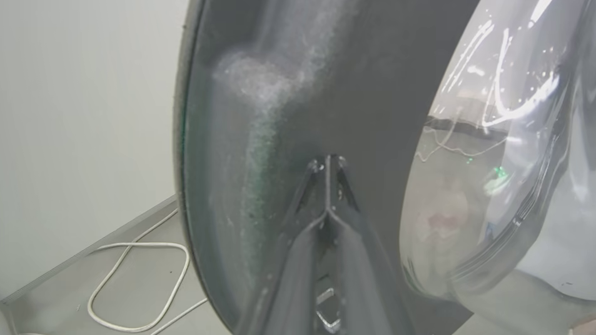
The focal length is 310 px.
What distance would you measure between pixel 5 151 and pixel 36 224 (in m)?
0.215

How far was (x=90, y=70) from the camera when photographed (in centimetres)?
80.7

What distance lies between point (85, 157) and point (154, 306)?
43.9 cm

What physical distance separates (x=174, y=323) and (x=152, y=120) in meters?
0.568

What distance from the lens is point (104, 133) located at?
88.5 centimetres

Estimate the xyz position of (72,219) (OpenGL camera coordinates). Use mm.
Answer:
(-620, -143, -911)

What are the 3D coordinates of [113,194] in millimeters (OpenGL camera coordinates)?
(-539, -78, -963)

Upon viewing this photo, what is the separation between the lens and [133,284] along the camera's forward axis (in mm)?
833

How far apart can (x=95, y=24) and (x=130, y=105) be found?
221 mm

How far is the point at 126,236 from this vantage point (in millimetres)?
1011

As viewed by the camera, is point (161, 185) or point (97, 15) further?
point (161, 185)

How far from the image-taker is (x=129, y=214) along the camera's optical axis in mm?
1018

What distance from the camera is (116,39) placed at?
2.661ft

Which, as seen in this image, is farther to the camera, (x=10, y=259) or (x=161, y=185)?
(x=161, y=185)

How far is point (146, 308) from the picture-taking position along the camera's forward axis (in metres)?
0.761

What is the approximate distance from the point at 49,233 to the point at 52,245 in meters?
0.039

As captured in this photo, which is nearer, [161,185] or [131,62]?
[131,62]

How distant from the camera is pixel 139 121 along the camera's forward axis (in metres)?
0.935

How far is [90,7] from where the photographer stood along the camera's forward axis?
751 mm

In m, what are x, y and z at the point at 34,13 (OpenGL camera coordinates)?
(-0.571, 0.334, -0.679)

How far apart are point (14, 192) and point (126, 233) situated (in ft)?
1.017
